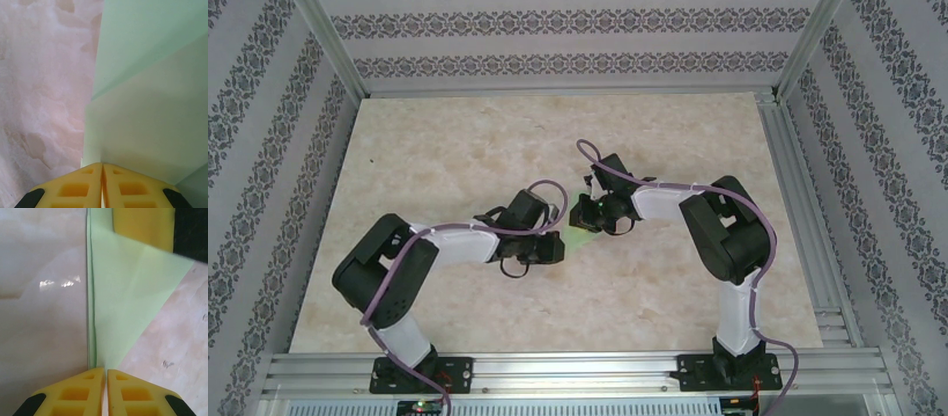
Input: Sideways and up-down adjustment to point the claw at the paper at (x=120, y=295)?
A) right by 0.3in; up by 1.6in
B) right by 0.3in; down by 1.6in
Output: A
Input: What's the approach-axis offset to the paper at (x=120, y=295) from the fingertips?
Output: 0.8in
